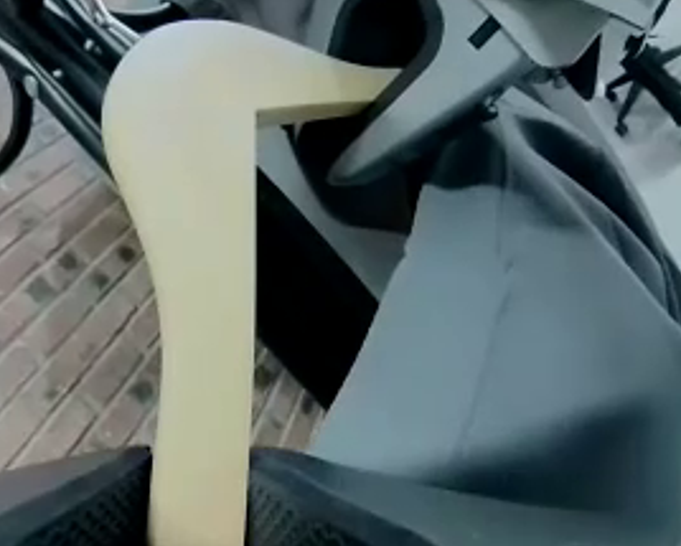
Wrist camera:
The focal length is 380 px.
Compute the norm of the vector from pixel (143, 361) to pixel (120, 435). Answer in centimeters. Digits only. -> 12.7
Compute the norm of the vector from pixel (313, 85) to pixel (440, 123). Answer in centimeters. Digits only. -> 5.0
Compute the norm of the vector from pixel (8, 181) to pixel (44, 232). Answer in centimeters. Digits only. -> 12.7
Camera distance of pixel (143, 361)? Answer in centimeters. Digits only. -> 55.7
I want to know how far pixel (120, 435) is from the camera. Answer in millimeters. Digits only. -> 481
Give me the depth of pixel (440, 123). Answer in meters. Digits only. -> 0.147
